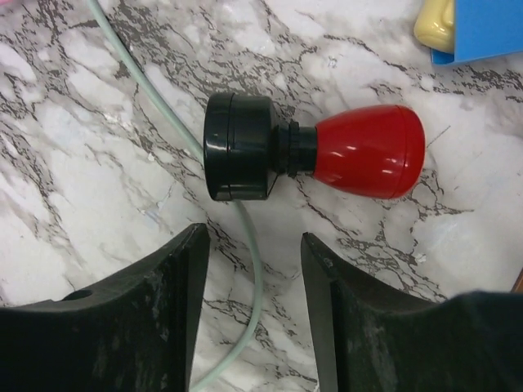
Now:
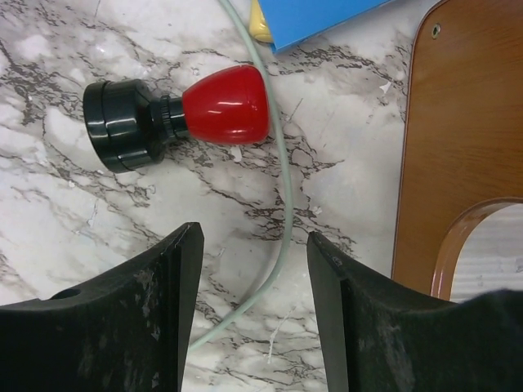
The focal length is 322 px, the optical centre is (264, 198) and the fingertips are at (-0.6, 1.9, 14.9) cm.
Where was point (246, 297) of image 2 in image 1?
[307, 329]
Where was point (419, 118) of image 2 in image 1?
out of view
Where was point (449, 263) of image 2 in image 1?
out of view
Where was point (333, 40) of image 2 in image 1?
[515, 64]
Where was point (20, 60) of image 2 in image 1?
[132, 2]
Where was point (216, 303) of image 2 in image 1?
[273, 327]
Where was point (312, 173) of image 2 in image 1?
[430, 215]
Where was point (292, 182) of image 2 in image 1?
[403, 219]
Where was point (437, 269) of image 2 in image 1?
out of view
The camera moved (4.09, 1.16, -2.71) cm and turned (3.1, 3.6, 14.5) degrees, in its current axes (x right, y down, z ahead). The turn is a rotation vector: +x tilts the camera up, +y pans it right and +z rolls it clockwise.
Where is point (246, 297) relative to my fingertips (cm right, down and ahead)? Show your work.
Same point in image 1: (307, 329)
Lens distortion: small
Without the rotation = (307, 329) rotated by (-3.1, -3.6, -14.5) degrees = (321, 335)
Disparity in x = 321 - 246 = 75 px
Pixels from centre = 321 - 264 = 57 px
Depth = (focal length * move right - pixels from centre * move ahead) / disparity = (322 * 4.09 - 57 * (-2.71)) / 75 = (1316.98 - (-154.47)) / 75 = 1471.45 / 75 = 19.6 cm
Right of the camera = (x - centre x) * depth / focal length = (246 - 264) * 19.6 / 322 = -1.1 cm
Down from the camera = (y - centre y) * depth / focal length = (297 - 198) * 19.6 / 322 = 6.0 cm
Offset = (right, down, depth) - fingertips = (-1.1, 6.0, 19.6) - (-0.6, 1.9, 14.9) = (-0.5, 4.1, 4.7) cm
Between the fingers? no
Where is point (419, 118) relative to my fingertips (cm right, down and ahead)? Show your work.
Same point in image 1: out of view, so can't triangulate
Depth ≈ 15.8 cm
Right of the camera = (x - centre x) * depth / focal length = (419 - 264) * 15.8 / 322 = 7.6 cm
Down from the camera = (y - centre y) * depth / focal length = (118 - 198) * 15.8 / 322 = -3.9 cm
Offset = (right, down, depth) - fingertips = (7.6, -3.9, 15.8) - (-0.6, 1.9, 14.9) = (8.2, -5.8, 0.9) cm
Between the fingers? no
